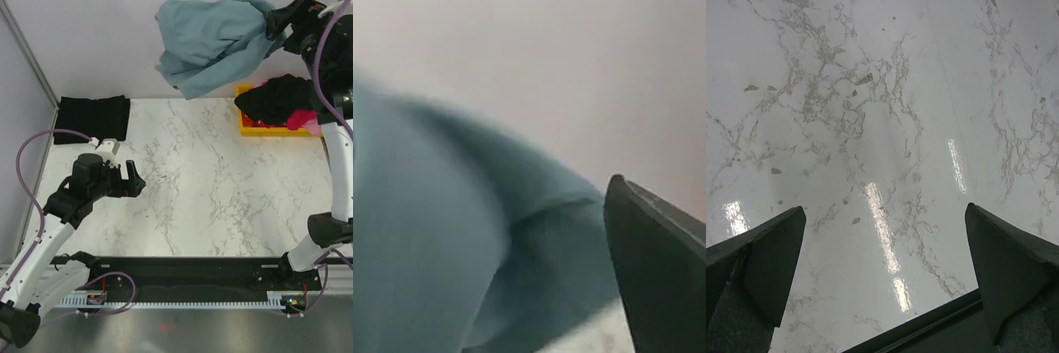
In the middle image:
**camera to the surface at (631, 46) longer than camera to the surface at (672, 300)? Return JSON.**
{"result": true}

**Pick the farther one: the surface at (700, 13) or the surface at (560, 103). Return JSON.**
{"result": "surface at (560, 103)"}

**What is the true 3D distance from the surface at (560, 103) to the surface at (531, 19)? [cm] Return JSON.**
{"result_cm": 9.9}

**Depth reading at the surface at (531, 19)? [cm] Return JSON.**
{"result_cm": 50.2}

**Need depth of the surface at (619, 262) from the camera. [cm] Return JSON.**
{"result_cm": 14.8}

